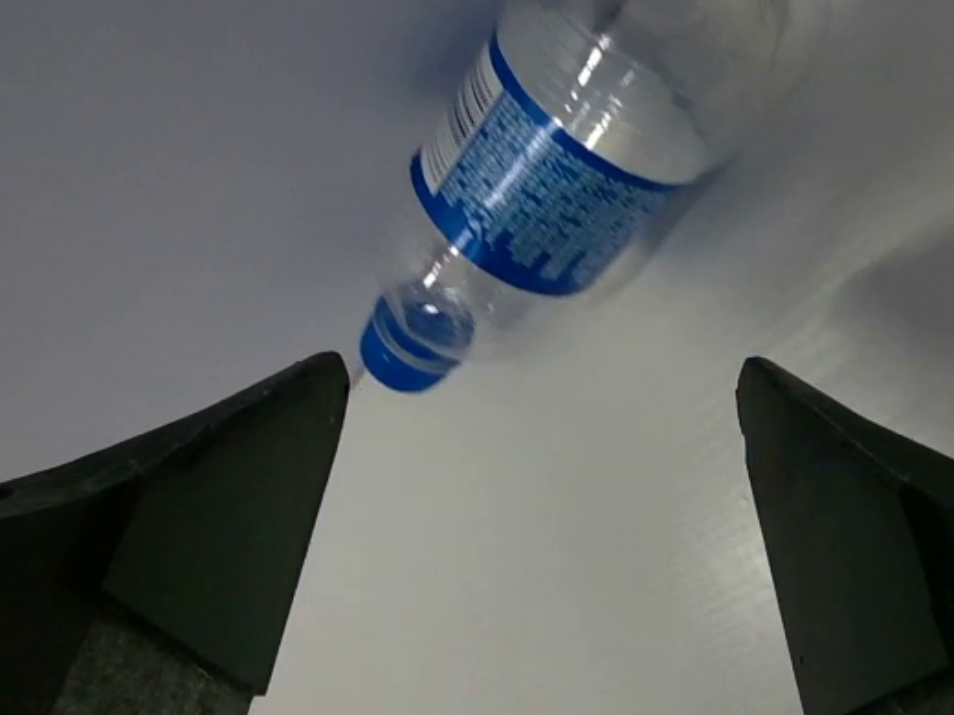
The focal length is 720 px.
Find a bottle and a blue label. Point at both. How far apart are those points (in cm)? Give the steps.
Bottle: pixel (646, 39), depth ≈ 14.9 cm
Blue label: pixel (527, 204), depth ≈ 15.4 cm
Difference in the image plane ≈ 4.2 cm
Depth difference = 15.4 - 14.9 = 0.5 cm
Straight-line distance = sqrt(difference in the image plane^2 + depth difference^2) = sqrt(4.2^2 + 0.5^2) = 4.2 cm
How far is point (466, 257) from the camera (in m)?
0.164
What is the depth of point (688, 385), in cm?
19.5
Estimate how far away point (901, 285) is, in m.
0.157
